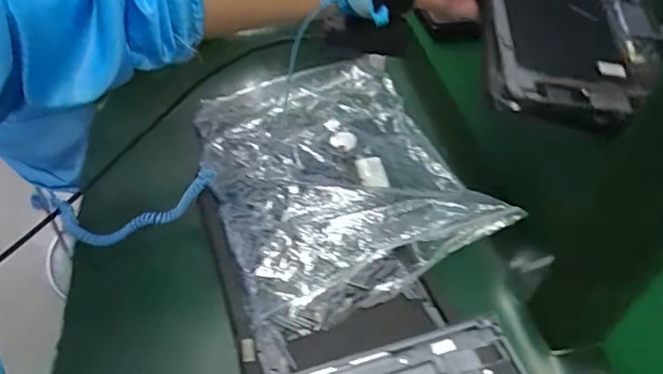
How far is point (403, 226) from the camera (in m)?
0.456
